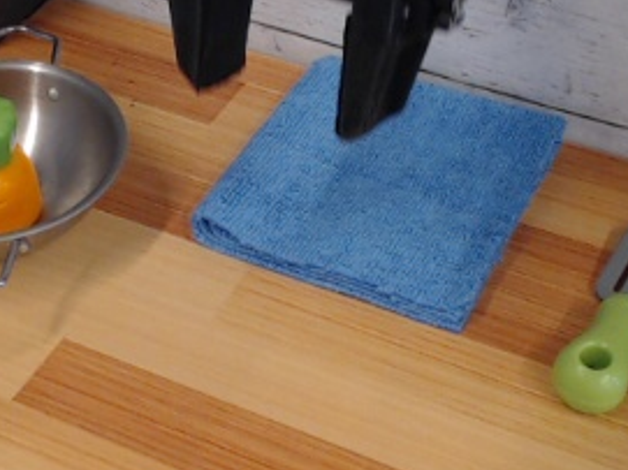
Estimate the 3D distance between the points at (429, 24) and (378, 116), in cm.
3.8
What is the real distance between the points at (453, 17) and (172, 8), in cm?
8.8
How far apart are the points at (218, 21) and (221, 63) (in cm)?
1.5
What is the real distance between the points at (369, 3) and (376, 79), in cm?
2.2
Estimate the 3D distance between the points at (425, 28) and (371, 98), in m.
0.025
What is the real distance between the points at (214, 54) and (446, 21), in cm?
8.2
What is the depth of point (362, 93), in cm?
40.1
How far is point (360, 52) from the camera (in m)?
0.395
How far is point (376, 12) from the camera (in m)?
0.387
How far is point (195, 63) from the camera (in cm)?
43.2
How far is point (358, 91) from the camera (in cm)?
40.1
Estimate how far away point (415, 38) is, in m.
0.399
